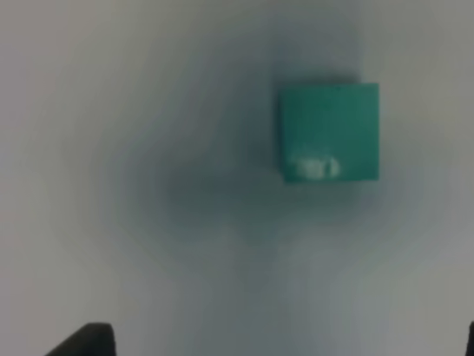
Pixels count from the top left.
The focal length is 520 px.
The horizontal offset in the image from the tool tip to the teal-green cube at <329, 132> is 17 mm right.
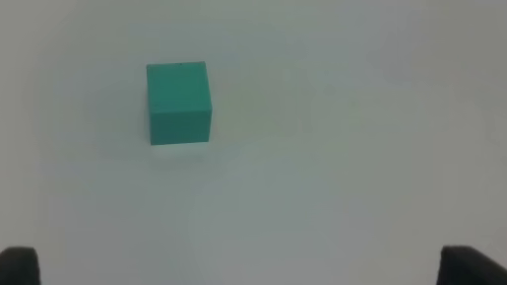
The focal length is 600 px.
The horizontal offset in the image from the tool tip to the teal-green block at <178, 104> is 33 mm left.
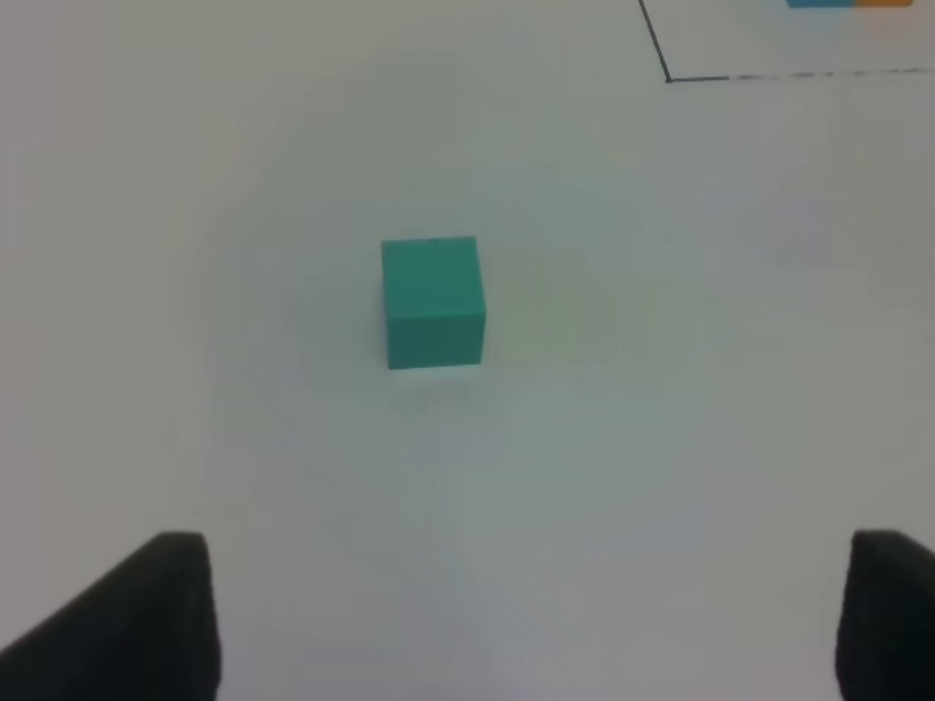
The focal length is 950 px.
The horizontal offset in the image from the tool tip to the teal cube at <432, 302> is 33 mm left.
